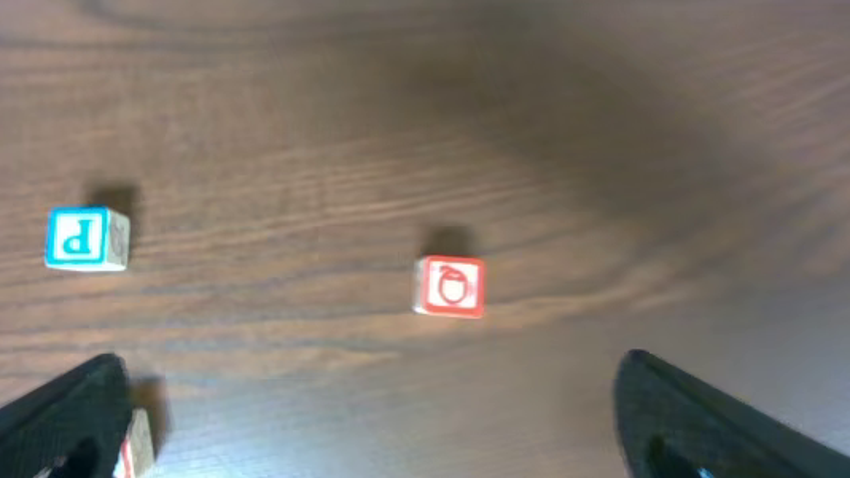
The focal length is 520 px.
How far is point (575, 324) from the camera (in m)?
0.299
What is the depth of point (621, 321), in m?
0.300
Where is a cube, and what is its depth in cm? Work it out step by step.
Location: (88, 230)
Opposite edges: (87, 207), (87, 271)
Apparent span = 271 - 207 = 64 px
Actual span: about 3.3 cm
Distance = focal length * actual span / apparent span = 520 * 3.3 / 64 = 26.8 cm
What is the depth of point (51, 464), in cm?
7.7
